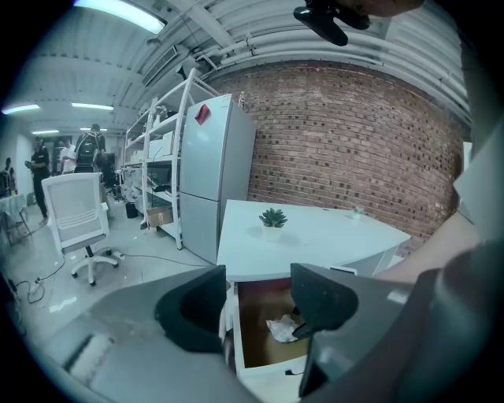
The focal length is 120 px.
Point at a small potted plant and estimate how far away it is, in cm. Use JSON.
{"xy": [273, 220], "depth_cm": 28.4}
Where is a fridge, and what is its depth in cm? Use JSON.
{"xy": [217, 147], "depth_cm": 78.1}
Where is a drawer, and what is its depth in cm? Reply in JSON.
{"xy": [257, 302], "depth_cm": 33.5}
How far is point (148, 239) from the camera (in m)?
1.14
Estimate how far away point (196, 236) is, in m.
1.04
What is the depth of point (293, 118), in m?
1.04
